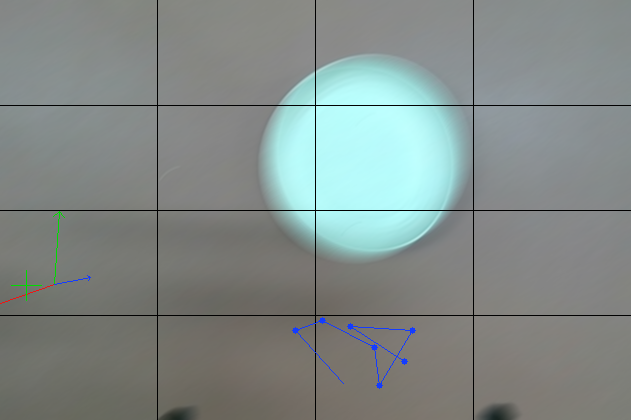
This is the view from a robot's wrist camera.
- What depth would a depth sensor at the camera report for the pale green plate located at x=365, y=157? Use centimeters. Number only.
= 58
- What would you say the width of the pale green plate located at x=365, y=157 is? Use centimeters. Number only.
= 23
